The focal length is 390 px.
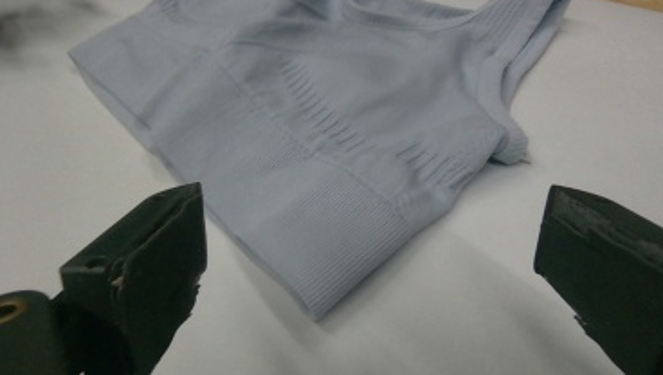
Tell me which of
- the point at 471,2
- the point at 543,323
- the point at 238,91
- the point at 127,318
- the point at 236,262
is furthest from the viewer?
the point at 471,2

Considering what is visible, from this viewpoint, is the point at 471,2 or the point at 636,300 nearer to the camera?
the point at 636,300

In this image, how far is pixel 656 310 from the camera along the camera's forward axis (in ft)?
0.207

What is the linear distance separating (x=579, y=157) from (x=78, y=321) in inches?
9.02

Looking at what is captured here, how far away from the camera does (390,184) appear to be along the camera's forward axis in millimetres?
180

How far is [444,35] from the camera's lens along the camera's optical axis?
284 mm

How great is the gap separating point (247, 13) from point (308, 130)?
12.3cm

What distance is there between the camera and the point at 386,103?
222 millimetres

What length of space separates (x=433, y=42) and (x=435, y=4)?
0.068 meters

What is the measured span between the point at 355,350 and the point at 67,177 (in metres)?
0.187

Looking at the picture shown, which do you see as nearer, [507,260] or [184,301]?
[184,301]

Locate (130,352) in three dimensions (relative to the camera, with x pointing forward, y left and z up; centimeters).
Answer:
(6.4, 3.3, -2.7)

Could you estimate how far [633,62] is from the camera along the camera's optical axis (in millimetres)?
272

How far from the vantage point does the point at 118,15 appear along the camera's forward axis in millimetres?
388

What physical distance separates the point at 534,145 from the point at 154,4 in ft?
0.987

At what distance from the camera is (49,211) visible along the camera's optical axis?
0.201m

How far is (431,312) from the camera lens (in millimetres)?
152

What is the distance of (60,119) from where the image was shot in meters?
0.261

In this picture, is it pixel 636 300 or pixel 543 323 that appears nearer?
pixel 636 300

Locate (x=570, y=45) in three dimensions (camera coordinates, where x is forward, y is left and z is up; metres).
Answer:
(0.293, -0.180, 0.107)

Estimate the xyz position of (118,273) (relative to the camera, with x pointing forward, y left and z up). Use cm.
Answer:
(6.1, 3.3, -1.3)

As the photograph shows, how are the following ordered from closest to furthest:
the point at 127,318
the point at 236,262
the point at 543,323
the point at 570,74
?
the point at 127,318 < the point at 543,323 < the point at 236,262 < the point at 570,74

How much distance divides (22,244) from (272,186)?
0.126m
